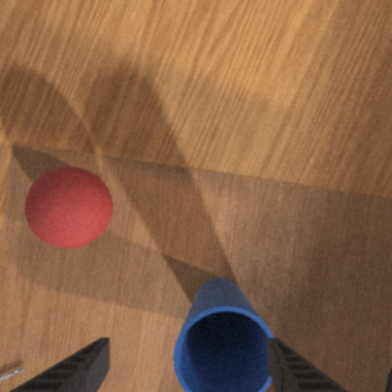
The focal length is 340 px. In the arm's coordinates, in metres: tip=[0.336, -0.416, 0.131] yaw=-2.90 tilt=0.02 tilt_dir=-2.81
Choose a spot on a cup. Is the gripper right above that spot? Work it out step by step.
Cup: at (222, 344)
Where the gripper would land: (197, 268)
Gap right in the picture ~ 0.022 m
Gap up in the picture ~ -0.055 m
Picture right, in the arm's axes = (cos(yaw), sin(yaw)) = (cos(-2.90), sin(-2.90)) = (-0.971, -0.239)
Picture up, in the arm's axes = (-sin(yaw), cos(yaw)) = (0.239, -0.971)
Move = gap right * picture right + gap up * picture up = 0.022 * (-0.971, -0.239) + (-0.055) * (0.239, -0.971) = (-0.035, 0.048) m
New position = tip + move = (0.336, -0.416) + (-0.035, 0.048) = (0.301, -0.368) m
Distance to move = sqrt((-0.035)**2 + 0.048**2) = 0.059 m
Lined up (within 0.02 m)? 0.059 >= 0.02, so no
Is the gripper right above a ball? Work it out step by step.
Ball: at (68, 207)
Where the gripper would land: (197, 268)
Gap right in the picture ~ -0.092 m
Gap up in the picture ~ 0.060 m
Picture right, in the arm's axes = (cos(yaw), sin(yaw)) = (cos(-2.90), sin(-2.90)) = (-0.971, -0.239)
Picture up, in the arm's axes = (-sin(yaw), cos(yaw)) = (0.239, -0.971)
Move = gap right * picture right + gap up * picture up = -0.092 * (-0.971, -0.239) + 0.060 * (0.239, -0.971) = (0.104, -0.036) m
New position = tip + move = (0.336, -0.416) + (0.104, -0.036) = (0.440, -0.452) m
Distance to move = sqrt(0.104**2 + (-0.036)**2) = 0.110 m
Lined up (within 0.02 m)? 0.110 >= 0.02, so no
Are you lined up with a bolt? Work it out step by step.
Bolt: at (0, 378)
Where the gripper would land: (197, 268)
Gap right in the picture ~ -0.178 m
Gap up in the picture ~ -0.098 m
Picture right, in the arm's axes = (cos(yaw), sin(yaw)) = (cos(-2.90), sin(-2.90)) = (-0.971, -0.239)
Picture up, in the arm's axes = (-sin(yaw), cos(yaw)) = (0.239, -0.971)
Move = gap right * picture right + gap up * picture up = -0.178 * (-0.971, -0.239) + (-0.098) * (0.239, -0.971) = (0.149, 0.138) m
New position = tip + move = (0.336, -0.416) + (0.149, 0.138) = (0.485, -0.278) m
Distance to move = sqrt(0.149**2 + 0.138**2) = 0.203 m
Lined up (within 0.02 m)? 0.203 >= 0.02, so no
